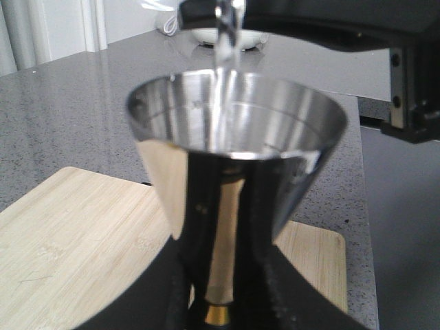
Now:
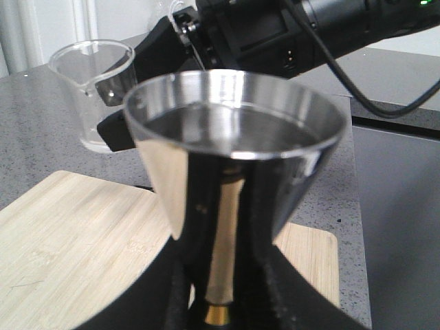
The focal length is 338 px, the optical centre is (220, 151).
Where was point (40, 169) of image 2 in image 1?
[48, 165]
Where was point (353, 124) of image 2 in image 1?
[361, 123]
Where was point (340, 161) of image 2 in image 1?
[348, 161]
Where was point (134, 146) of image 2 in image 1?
moved
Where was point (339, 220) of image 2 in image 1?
[346, 220]
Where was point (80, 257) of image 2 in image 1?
[88, 253]
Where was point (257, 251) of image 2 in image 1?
on the gripper
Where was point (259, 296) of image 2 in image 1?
on the gripper
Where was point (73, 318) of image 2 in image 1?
[81, 313]
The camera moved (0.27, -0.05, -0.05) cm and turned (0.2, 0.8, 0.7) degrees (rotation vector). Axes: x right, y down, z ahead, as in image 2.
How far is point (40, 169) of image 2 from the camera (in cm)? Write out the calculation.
Same point in image 1: (48, 165)
Lens distortion: small
With the camera's turn undone = (48, 165) rotated by (-0.2, -0.8, -0.7) degrees = (42, 168)
Shift in x = 42 - 40 = 2 px, too small to triangulate
Estimated depth ~ 37.9 cm
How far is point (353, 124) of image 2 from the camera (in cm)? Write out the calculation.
Same point in image 1: (361, 123)
Lens distortion: small
With the camera's turn undone = (361, 123) rotated by (-0.2, -0.8, -0.7) degrees = (355, 123)
Shift in x = 355 - 353 = 2 px, too small to triangulate
Estimated depth ~ 71.5 cm
